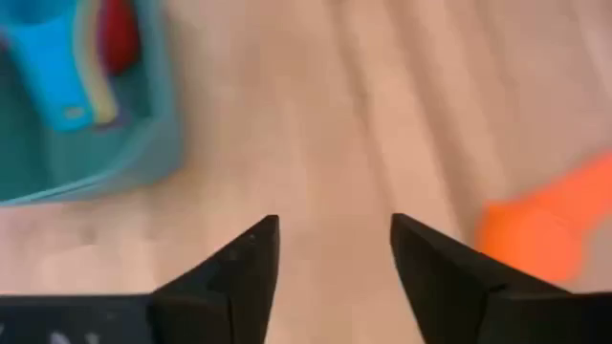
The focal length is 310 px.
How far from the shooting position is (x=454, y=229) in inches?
9.16

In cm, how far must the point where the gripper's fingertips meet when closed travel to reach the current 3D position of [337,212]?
13.2

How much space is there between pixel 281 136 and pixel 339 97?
0.187ft

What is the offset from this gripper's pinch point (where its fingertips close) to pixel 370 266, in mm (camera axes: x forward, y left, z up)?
(124, -37, -50)

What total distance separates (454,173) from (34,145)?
1.093ft

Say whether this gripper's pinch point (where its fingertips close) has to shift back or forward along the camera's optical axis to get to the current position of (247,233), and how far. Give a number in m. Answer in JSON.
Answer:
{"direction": "back", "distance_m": 0.025}

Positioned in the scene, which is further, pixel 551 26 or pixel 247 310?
pixel 551 26

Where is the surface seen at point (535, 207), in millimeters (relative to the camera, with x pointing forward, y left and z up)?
(226, -168, -24)

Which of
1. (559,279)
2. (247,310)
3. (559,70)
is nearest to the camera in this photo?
(247,310)

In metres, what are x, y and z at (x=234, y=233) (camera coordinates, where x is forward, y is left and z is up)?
(0.244, 0.058, -0.046)

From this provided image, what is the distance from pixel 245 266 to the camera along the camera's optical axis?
2.64 inches

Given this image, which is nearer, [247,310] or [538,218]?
[247,310]

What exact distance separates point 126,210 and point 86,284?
0.217 ft

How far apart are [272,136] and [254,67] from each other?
0.063m

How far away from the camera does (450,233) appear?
233mm

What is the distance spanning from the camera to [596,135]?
235 mm

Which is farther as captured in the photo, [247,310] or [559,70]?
[559,70]

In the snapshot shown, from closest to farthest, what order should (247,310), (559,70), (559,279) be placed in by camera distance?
(247,310) < (559,279) < (559,70)

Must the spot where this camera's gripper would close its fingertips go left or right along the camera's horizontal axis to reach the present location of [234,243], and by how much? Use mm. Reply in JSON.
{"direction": "left", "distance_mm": 29}

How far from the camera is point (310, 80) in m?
0.257

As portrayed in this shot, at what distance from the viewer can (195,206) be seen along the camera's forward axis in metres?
0.250

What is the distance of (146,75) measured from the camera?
0.871 ft

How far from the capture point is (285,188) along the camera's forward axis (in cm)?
24.6

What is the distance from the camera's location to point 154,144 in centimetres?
19.0

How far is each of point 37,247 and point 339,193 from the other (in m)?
0.254

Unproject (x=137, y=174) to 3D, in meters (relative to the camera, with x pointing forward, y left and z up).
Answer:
(0.206, 0.114, 0.000)

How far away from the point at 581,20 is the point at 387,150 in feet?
0.624
